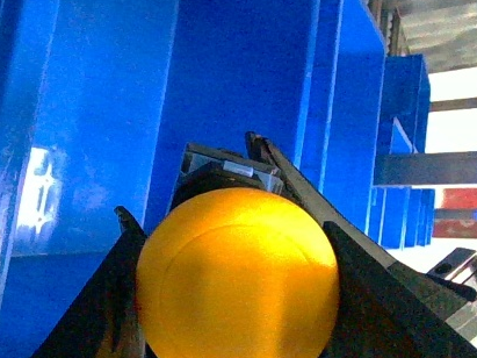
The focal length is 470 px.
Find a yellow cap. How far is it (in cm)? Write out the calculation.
Position in the image: (239, 273)
Edge pixels: (137, 291), (338, 291)
Span in the image = 338 − 137 = 201 px
Real span ≈ 3.6 cm
Depth = focal length × real span / span in the image = 470 × 3.6 / 201 = 8.4 cm
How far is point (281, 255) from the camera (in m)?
0.081
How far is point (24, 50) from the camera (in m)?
0.164
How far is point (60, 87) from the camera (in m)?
0.392
